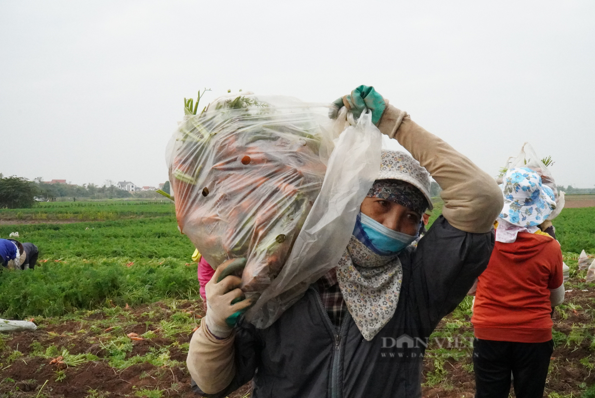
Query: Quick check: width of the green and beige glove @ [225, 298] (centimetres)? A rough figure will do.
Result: roughly 10 cm
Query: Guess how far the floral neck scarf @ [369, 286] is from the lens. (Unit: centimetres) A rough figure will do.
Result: The depth is 132 cm.
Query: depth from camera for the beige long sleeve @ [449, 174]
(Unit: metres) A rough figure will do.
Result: Close to 1.26 m.
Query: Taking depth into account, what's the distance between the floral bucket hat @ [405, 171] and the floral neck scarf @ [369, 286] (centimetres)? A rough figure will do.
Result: Close to 27 cm.
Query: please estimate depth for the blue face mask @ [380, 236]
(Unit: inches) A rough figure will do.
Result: Roughly 53 in from the viewpoint.
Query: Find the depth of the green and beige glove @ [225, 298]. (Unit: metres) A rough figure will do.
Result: Approximately 1.22 m.
